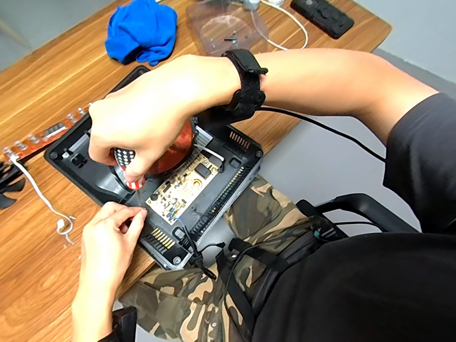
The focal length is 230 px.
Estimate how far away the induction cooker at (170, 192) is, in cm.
46.3
